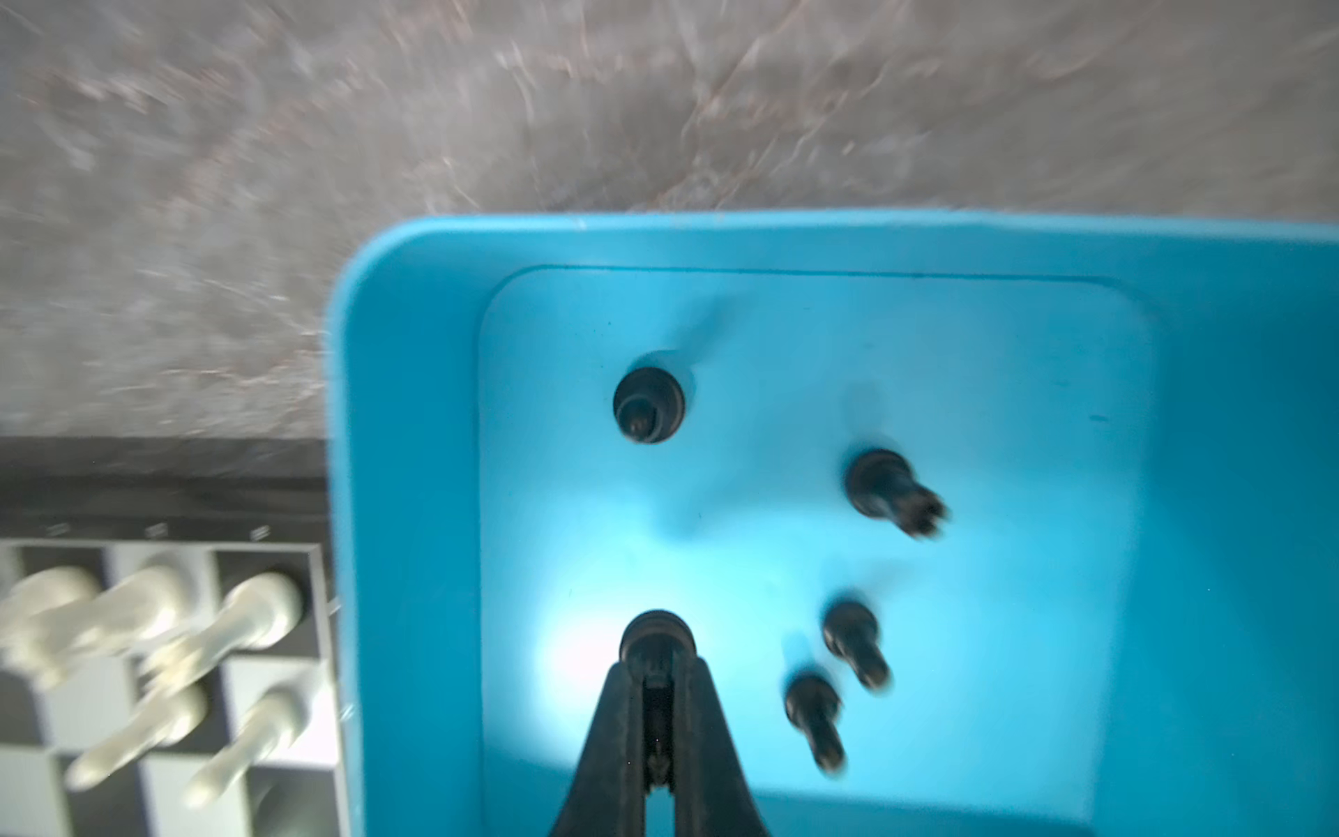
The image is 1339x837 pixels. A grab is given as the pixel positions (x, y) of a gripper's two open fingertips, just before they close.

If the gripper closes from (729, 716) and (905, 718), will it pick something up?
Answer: Yes

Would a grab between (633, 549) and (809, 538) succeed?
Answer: No

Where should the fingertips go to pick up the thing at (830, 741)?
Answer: [[750, 702], [883, 727]]

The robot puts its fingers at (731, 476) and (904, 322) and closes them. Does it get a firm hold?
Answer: No

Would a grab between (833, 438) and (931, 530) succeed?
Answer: Yes

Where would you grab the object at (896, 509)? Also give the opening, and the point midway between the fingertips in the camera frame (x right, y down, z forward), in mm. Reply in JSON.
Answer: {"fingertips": [[797, 555], [971, 404]], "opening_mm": 57, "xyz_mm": [60, 16, 123]}

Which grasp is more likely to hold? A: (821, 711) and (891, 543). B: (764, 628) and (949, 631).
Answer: B

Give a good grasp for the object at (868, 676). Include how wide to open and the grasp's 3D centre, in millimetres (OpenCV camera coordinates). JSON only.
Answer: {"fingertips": [[805, 605], [898, 665]], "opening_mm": 30, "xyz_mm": [55, 57, 130]}

